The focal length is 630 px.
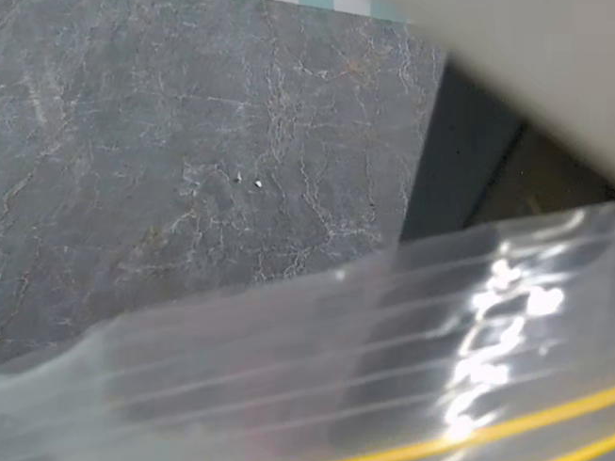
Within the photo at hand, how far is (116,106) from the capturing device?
0.402m

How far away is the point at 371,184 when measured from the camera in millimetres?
348

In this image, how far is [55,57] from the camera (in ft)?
1.448

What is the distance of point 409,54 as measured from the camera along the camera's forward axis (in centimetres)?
45.2

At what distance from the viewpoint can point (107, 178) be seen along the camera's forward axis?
352 millimetres

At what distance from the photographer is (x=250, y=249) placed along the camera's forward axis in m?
0.313

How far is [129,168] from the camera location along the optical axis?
1.179 feet

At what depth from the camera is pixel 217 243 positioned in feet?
1.038

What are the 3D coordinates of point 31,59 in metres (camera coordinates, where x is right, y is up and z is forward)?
(-0.170, 0.095, 0.441)

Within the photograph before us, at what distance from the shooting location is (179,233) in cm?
32.1
